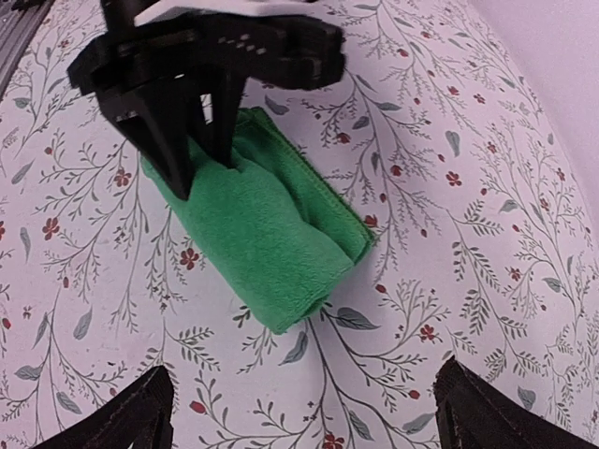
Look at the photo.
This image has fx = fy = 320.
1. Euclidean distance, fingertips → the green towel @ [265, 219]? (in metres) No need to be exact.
0.10 m
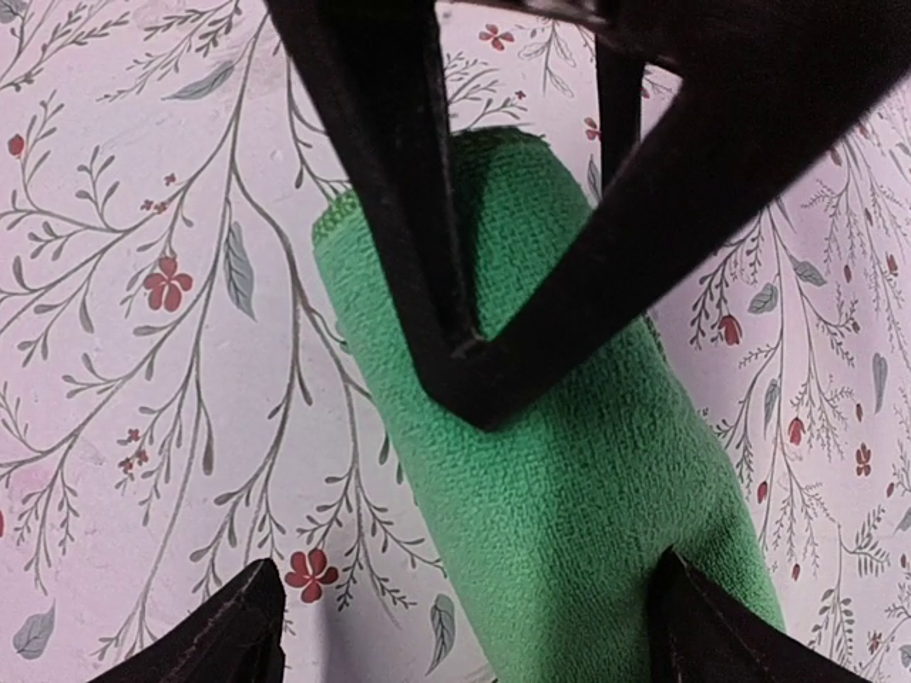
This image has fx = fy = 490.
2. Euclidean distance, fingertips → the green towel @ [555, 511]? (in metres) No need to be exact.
0.03 m
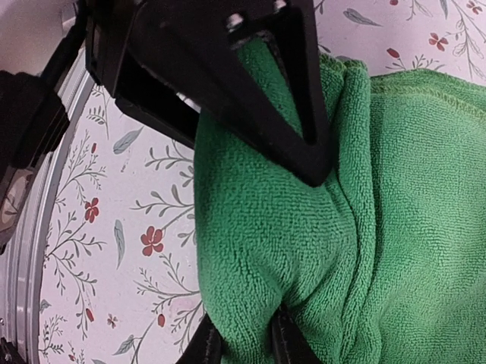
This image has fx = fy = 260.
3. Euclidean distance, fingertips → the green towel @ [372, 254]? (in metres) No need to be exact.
0.06 m
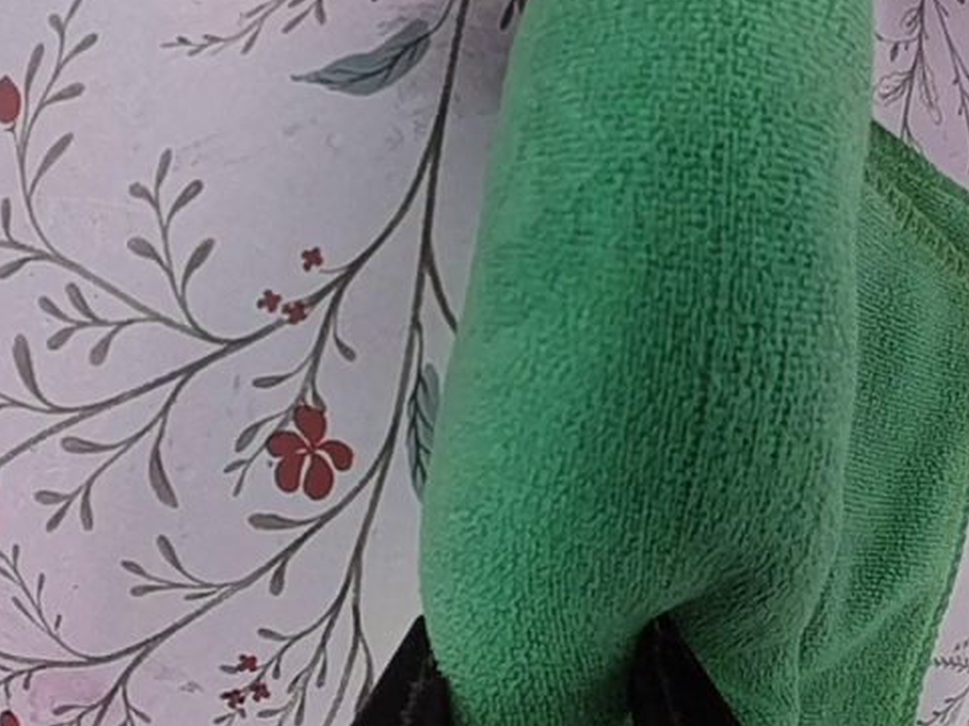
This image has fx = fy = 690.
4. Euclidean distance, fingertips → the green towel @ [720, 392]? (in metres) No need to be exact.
0.05 m
